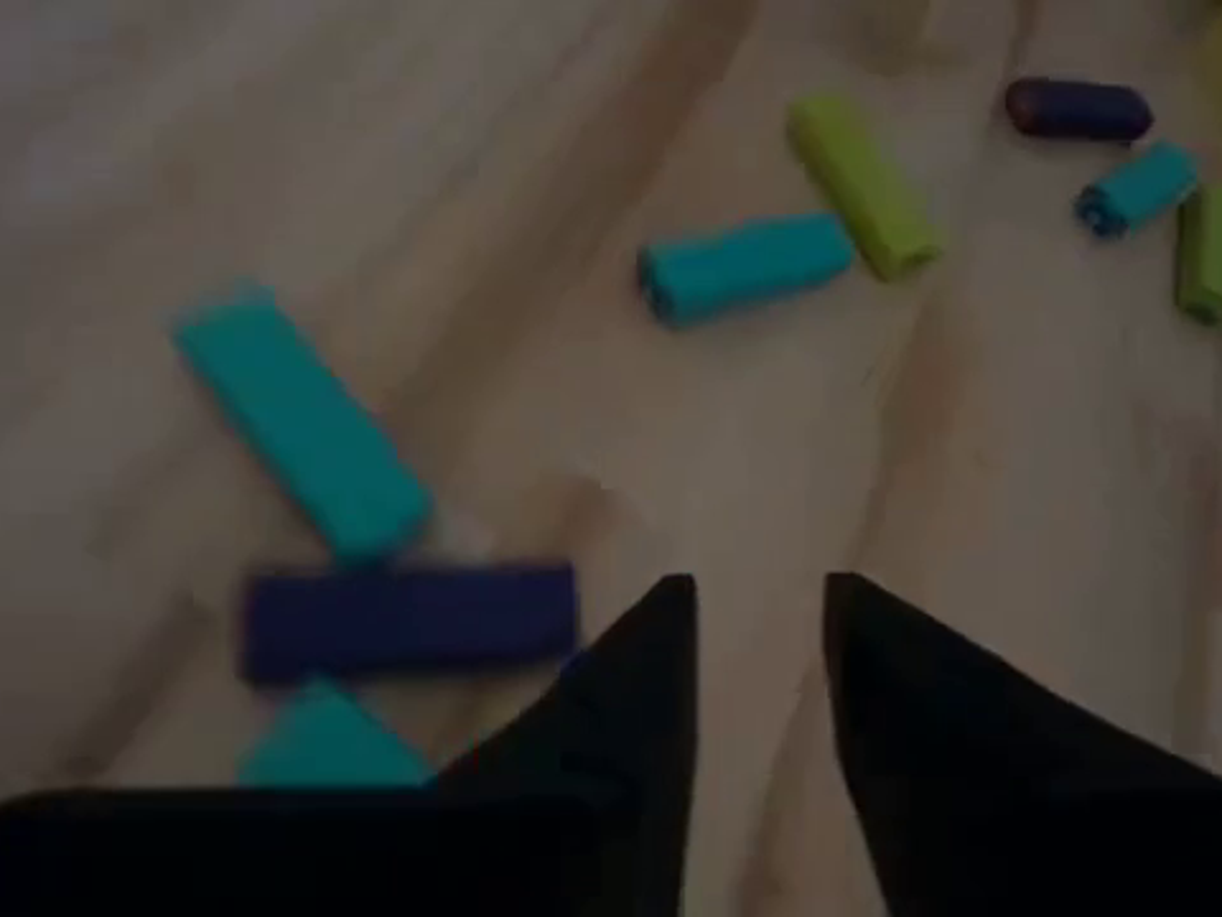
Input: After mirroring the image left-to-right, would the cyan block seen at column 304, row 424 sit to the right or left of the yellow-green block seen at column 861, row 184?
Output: right
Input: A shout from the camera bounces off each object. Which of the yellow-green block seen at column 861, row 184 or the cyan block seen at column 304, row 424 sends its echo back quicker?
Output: the cyan block
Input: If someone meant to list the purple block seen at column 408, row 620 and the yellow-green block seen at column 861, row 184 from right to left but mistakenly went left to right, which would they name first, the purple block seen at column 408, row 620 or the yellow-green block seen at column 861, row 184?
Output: the purple block
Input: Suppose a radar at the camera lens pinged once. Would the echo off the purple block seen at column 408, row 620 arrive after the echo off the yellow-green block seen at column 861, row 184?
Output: no
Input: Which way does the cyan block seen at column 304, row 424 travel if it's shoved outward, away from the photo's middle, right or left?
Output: left
